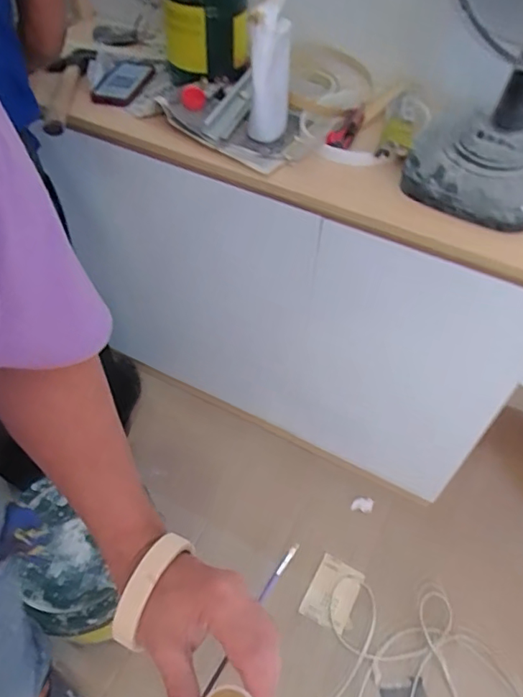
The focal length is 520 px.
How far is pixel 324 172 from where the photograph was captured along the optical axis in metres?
0.850

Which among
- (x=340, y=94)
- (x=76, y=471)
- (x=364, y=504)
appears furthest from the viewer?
(x=364, y=504)

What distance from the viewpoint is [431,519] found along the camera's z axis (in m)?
1.386

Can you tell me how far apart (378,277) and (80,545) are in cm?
76.5

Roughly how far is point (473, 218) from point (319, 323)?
1.303 ft

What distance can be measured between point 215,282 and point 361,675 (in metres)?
0.943

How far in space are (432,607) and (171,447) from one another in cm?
79.1

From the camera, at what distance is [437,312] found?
2.998 feet

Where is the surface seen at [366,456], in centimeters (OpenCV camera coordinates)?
(25.2, 26.1, 125.6)

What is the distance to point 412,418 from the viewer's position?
1116 millimetres

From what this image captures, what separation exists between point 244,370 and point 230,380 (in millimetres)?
61

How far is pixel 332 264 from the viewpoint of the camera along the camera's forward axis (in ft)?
3.242

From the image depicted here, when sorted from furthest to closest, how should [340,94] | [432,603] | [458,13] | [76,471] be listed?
[432,603], [340,94], [458,13], [76,471]

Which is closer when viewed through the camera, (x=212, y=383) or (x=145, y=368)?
(x=212, y=383)

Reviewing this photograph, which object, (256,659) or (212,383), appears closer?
(256,659)

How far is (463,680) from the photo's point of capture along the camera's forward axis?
1.170 m

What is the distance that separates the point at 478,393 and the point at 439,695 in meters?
0.691

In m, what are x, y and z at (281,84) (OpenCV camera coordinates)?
(0.035, -0.449, 0.869)

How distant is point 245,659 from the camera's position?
358 mm

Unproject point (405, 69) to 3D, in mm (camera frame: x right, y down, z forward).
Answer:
(275, -534, 976)

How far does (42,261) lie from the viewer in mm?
280

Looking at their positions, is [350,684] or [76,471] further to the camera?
[350,684]

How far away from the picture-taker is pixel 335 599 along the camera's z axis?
1265 millimetres
